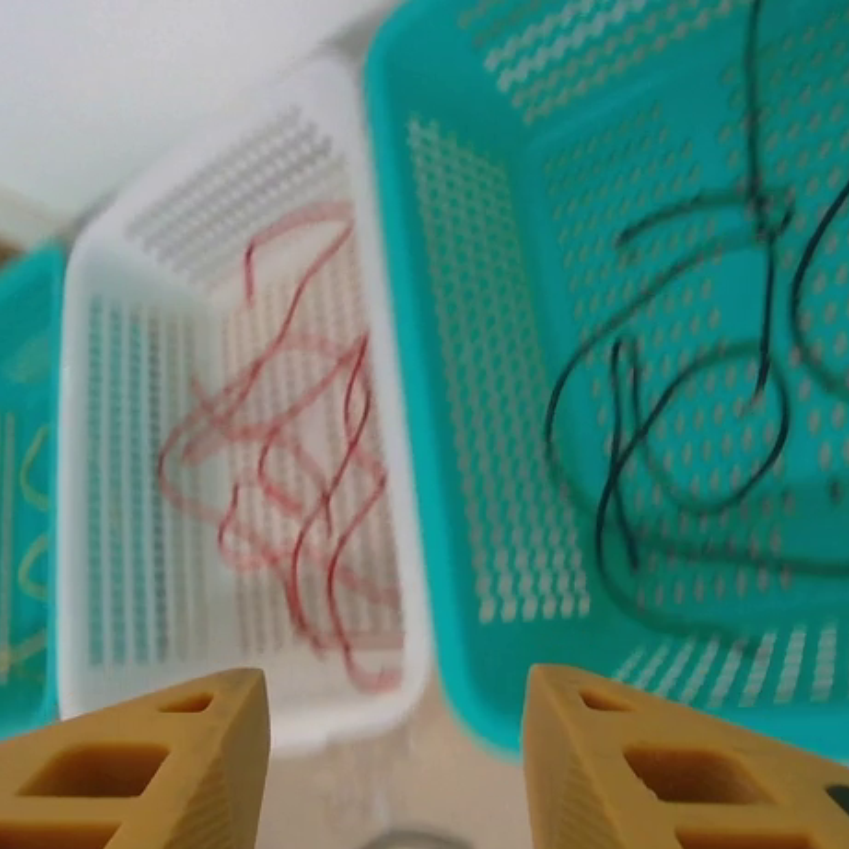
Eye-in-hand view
Which horizontal direction does the white basket at (232,433) take toward the teal basket at (789,590) in this image, right or left? right
Considering only the image's vertical axis, to reach the teal basket at (789,590), which way does the white basket at (232,433) need to move? down
would the white basket at (232,433) travel farther from the camera or closer to it on its way to the teal basket at (789,590)? closer
